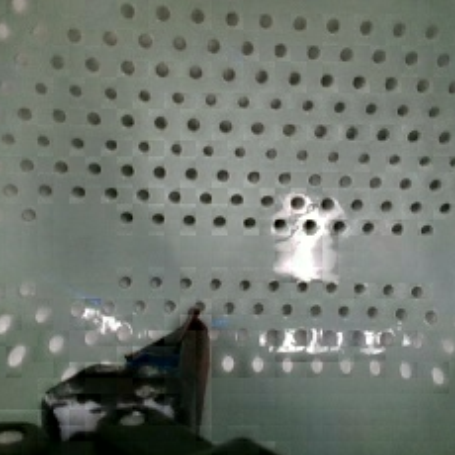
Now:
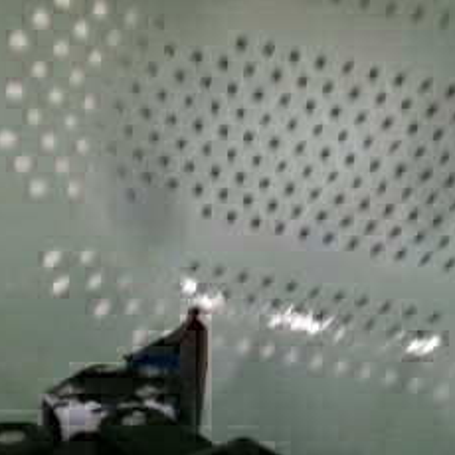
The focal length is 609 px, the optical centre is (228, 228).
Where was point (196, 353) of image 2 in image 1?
on the gripper
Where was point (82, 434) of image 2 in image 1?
on the gripper
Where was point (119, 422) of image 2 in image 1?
on the gripper
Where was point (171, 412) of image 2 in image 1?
on the gripper
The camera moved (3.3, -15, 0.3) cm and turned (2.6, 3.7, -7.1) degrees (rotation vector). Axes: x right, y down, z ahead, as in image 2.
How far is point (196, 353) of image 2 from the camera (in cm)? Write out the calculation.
Same point in image 1: it moves with the camera, so can't triangulate
Estimated depth ~ 14.2 cm
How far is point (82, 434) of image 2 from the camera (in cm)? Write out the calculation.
Same point in image 1: it moves with the camera, so can't triangulate
Estimated depth ~ 10.7 cm
